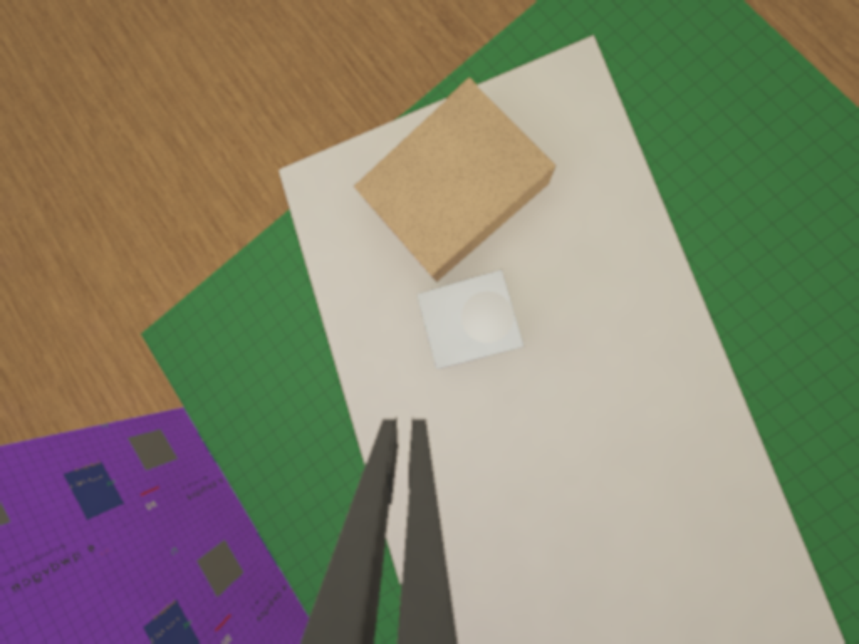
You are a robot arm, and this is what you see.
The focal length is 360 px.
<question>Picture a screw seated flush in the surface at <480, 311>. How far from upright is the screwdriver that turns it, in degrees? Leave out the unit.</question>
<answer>0</answer>
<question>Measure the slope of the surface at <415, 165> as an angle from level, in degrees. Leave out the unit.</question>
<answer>0</answer>
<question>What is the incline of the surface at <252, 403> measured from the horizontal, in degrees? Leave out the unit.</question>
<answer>0</answer>
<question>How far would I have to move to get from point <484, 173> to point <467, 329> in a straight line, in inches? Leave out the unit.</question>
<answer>5.4</answer>
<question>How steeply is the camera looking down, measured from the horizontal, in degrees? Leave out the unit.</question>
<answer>80</answer>
